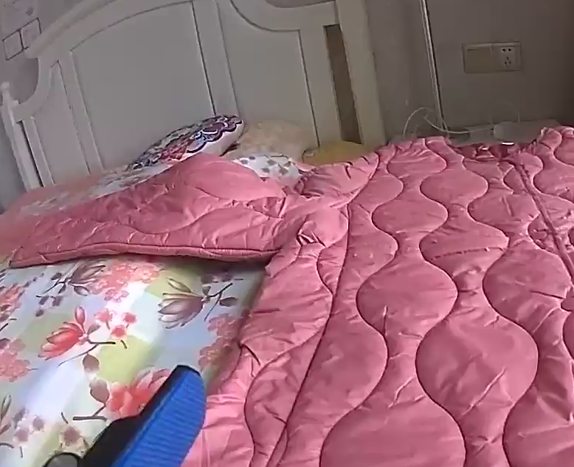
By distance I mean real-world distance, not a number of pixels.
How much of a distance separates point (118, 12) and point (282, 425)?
1482 mm

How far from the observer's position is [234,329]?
0.384 metres

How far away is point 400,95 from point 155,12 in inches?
32.36

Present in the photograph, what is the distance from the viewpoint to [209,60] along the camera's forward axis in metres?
1.328

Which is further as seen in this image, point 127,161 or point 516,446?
point 127,161

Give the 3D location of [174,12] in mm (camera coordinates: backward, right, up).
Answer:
(-1283, -383, 675)

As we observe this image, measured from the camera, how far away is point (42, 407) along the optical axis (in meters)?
0.316

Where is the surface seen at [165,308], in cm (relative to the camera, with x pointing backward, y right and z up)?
(-43.1, -12.0, -7.1)

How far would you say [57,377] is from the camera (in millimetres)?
343

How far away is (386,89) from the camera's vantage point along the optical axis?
4.110 feet

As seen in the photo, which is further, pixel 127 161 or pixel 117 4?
pixel 127 161

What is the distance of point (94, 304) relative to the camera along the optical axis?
1.378ft

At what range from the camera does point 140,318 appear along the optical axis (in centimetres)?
41.4

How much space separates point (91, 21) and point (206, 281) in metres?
1.338

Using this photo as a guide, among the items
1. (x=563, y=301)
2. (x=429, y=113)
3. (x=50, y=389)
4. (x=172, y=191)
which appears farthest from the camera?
(x=429, y=113)

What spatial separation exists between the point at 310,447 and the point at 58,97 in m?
1.713

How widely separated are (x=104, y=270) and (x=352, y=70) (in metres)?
0.967

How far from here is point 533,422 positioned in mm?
194

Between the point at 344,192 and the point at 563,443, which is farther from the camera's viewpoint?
the point at 344,192

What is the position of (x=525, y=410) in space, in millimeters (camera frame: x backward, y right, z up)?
(-203, 122, -95)

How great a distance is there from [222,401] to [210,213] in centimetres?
24.1

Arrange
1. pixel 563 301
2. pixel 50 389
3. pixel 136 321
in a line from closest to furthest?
1. pixel 563 301
2. pixel 50 389
3. pixel 136 321

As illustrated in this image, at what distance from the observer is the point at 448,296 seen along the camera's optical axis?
310mm
